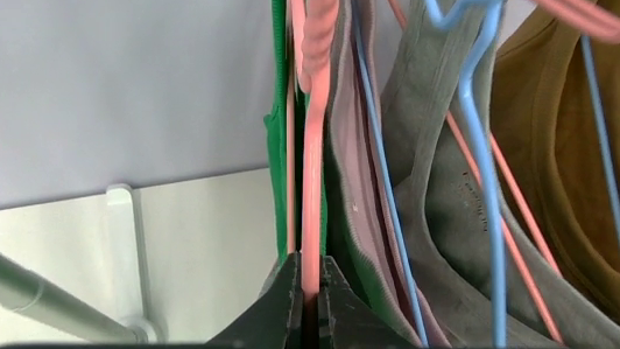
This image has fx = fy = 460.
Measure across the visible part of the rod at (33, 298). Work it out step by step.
Actual size ≈ 2.3 cm
Endpoints: (24, 315), (45, 279)
Size in pixels = √((45 - 24)² + (315 - 279)²) = 42 px
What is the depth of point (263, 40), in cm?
38.9
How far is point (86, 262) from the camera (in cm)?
52.1
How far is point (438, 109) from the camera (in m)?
0.25
